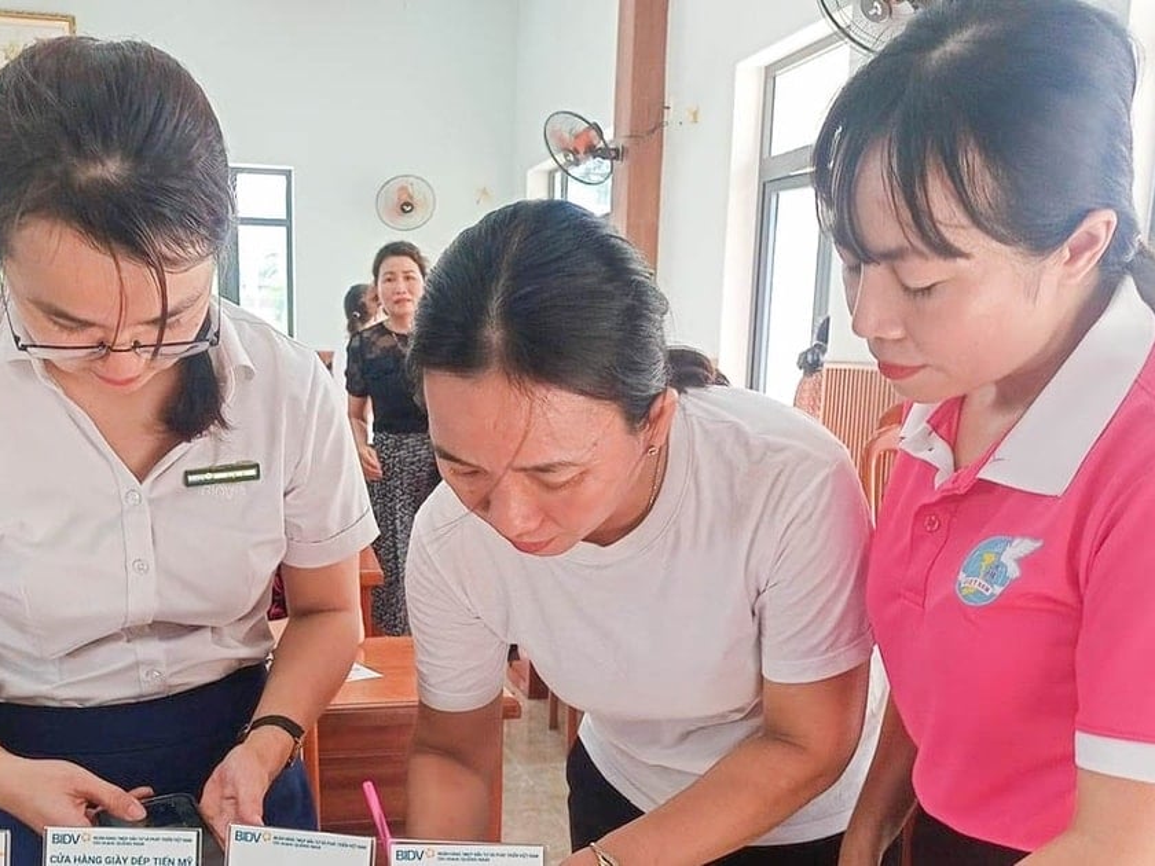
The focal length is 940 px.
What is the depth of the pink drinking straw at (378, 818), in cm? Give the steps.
Endpoints: (369, 780), (388, 865)
True size ≈ 6.7 cm
Apparent size = √((388 − 369)² + (865 − 780)²) = 87 px
Depth = focal length × true size ÷ apparent size = 940 × 6.7 ÷ 87 = 72.4 cm
